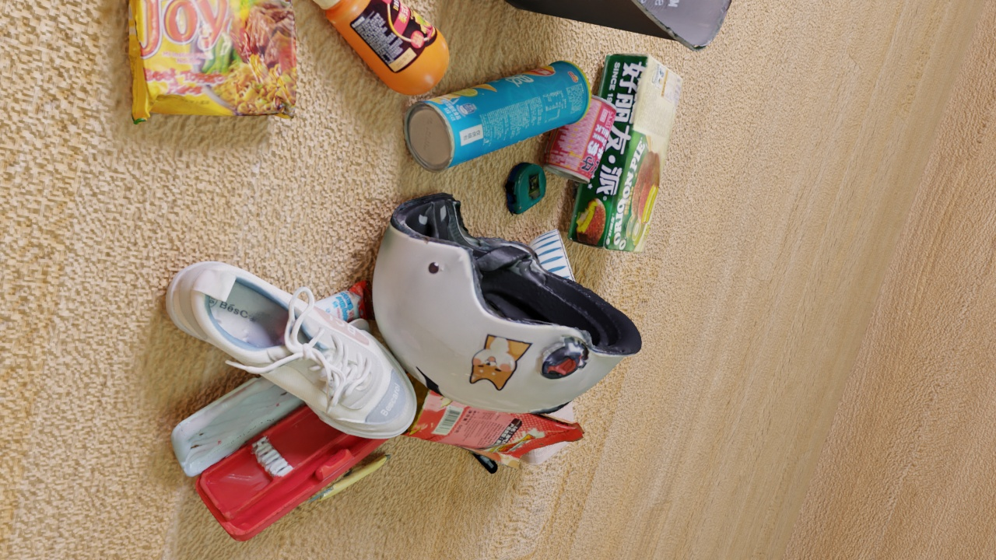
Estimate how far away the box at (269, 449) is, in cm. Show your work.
Endpoints: (227, 533), (383, 439)
True size ≈ 16.5 cm
Apparent size = √((383 - 227)² + (533 - 439)²) = 182 px
Focal length ≈ 710 px
Depth = focal length × true size / apparent size = 710 × 16.5 / 182 = 64.4 cm
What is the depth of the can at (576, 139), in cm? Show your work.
Endpoints: (598, 96), (562, 176)
True size ≈ 10.4 cm
Apparent size = √((598 - 562)² + (176 - 96)²) = 88 px
Depth = focal length × true size / apparent size = 710 × 10.4 / 88 = 83.9 cm
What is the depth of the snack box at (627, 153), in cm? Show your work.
Endpoints: (647, 55), (605, 248)
True size ≈ 25.3 cm
Apparent size = √((647 - 605)² + (248 - 55)²) = 198 px
Depth = focal length × true size / apparent size = 710 × 25.3 / 198 = 90.7 cm
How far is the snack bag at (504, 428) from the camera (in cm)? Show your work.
Endpoints: (412, 423), (582, 437)
True size ≈ 19.3 cm
Apparent size = √((582 - 412)² + (437 - 423)²) = 171 px
Depth = focal length × true size / apparent size = 710 × 19.3 / 171 = 80.1 cm
